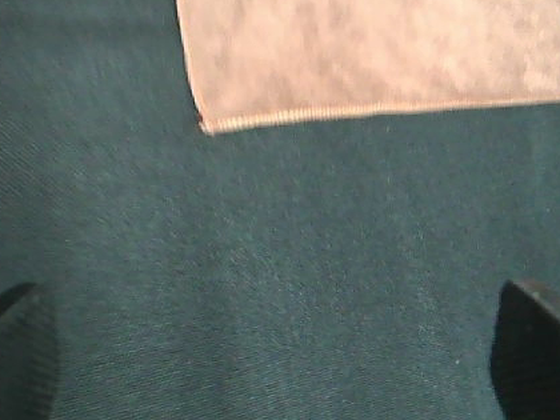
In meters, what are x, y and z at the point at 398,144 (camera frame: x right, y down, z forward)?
(0.070, -0.039, 0.391)

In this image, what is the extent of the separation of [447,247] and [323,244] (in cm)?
8.6

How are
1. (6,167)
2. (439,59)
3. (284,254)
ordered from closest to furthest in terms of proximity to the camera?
1. (6,167)
2. (284,254)
3. (439,59)

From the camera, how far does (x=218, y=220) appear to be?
323 mm

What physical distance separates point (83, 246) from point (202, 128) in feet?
0.272

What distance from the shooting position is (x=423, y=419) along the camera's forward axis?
35.8cm

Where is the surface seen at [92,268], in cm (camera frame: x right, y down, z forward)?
(-8.1, 2.5, 28.9)

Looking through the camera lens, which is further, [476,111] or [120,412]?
[476,111]

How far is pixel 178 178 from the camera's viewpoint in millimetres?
318

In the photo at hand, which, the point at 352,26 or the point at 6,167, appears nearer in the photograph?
the point at 6,167

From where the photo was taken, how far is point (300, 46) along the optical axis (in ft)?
1.217

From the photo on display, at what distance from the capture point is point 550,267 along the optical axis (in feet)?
1.416

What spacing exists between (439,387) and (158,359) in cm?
16.0

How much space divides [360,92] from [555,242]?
17.0 centimetres

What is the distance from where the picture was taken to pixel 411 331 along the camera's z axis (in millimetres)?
366

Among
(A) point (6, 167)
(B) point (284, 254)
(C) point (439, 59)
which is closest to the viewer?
(A) point (6, 167)

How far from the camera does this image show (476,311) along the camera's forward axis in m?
0.392

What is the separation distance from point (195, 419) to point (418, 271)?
5.94 inches

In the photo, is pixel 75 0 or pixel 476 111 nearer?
pixel 75 0

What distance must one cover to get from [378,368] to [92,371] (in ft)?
0.482

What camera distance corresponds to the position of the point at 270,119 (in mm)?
350

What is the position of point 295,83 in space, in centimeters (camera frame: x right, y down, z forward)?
(0.9, -7.1, 36.3)

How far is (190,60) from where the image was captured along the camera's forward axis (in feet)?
1.097
